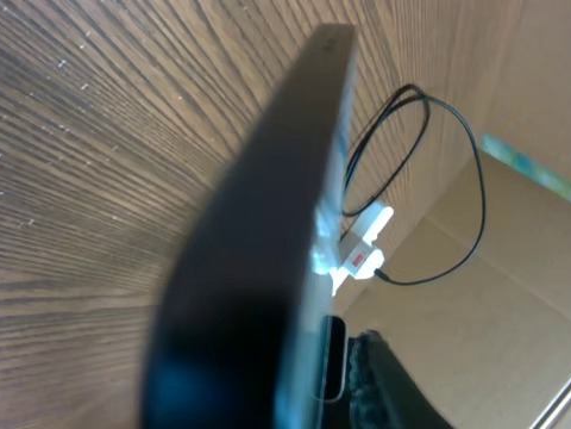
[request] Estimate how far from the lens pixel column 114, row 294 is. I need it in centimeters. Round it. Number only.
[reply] 26
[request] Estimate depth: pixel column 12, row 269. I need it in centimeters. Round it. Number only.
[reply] 19
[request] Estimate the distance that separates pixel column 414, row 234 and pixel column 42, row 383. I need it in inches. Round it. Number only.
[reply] 33
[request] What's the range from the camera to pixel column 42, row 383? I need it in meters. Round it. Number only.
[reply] 0.26
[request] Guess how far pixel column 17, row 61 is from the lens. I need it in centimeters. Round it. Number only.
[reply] 14
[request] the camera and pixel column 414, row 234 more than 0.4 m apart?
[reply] yes
